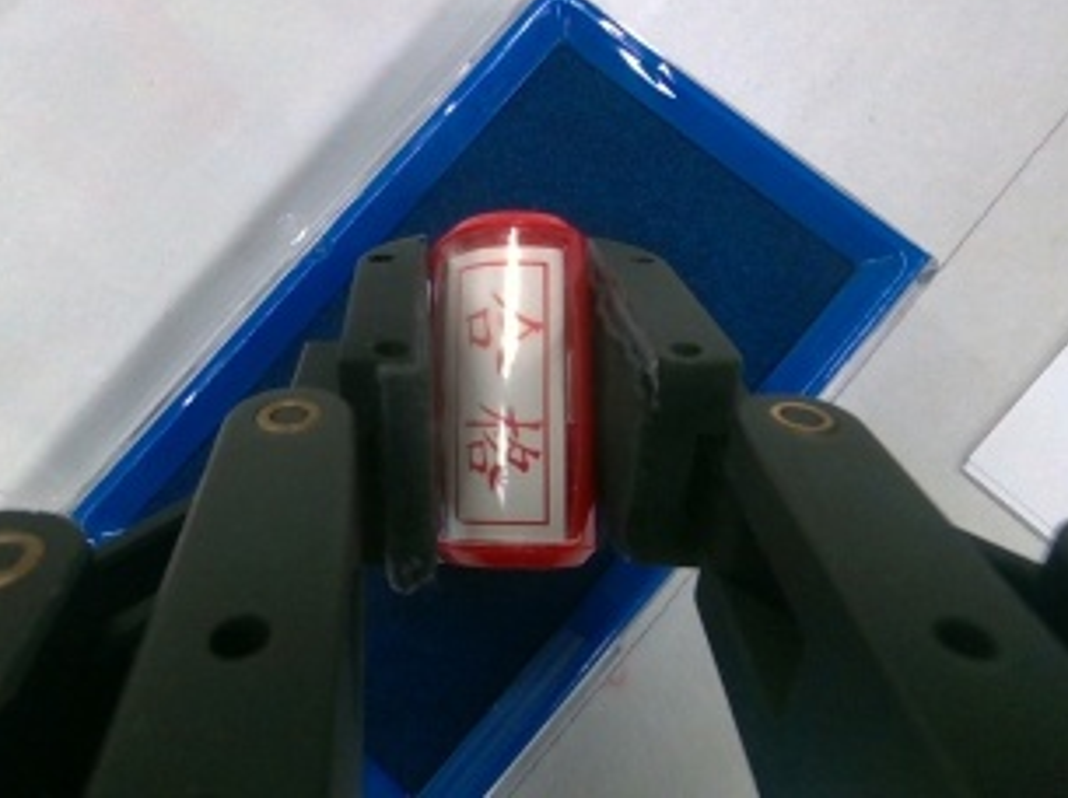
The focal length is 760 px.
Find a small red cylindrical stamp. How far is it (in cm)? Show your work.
Location: (509, 285)
Opposite edges: (509, 211), (517, 565)
Apparent size = sqrt((517 - 509)^2 + (565 - 211)^2) = 354 px
Real size: about 4.8 cm
Depth = focal length * real size / apparent size = 760 * 4.8 / 354 = 10.3 cm
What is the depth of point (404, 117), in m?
0.152
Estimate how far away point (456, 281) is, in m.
0.105
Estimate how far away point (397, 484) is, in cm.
8.6
